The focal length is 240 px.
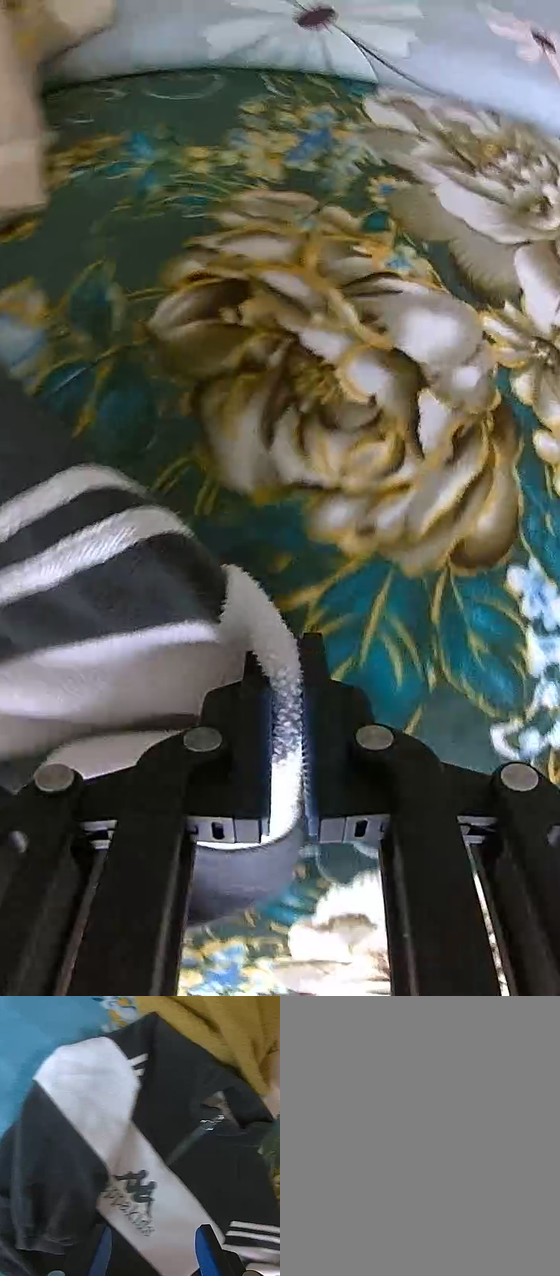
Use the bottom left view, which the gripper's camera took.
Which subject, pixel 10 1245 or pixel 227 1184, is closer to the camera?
pixel 10 1245

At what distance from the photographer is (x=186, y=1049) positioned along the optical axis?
362 mm

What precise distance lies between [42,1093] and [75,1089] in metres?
0.05

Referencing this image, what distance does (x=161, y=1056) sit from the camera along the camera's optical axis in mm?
366

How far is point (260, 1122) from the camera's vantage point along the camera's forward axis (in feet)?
1.27

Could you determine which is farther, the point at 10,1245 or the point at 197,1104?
the point at 197,1104

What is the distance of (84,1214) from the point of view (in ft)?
1.09

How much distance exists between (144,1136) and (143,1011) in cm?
21.0

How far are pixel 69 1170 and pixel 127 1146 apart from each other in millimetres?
92

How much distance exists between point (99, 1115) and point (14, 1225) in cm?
19.8

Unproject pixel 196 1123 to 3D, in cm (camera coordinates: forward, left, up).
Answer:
(40.2, -9.5, 2.2)

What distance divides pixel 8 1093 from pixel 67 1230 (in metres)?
0.21

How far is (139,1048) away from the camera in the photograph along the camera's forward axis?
355mm

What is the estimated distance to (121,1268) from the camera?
344 millimetres

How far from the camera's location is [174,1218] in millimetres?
381

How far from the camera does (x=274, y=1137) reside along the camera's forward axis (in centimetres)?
52.4

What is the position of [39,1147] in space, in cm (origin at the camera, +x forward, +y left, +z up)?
(31.6, 14.0, -1.3)

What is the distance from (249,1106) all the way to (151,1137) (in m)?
0.17

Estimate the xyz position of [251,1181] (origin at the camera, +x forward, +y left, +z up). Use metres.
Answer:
(0.426, -0.215, -0.084)

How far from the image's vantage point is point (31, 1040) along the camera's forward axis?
329 millimetres
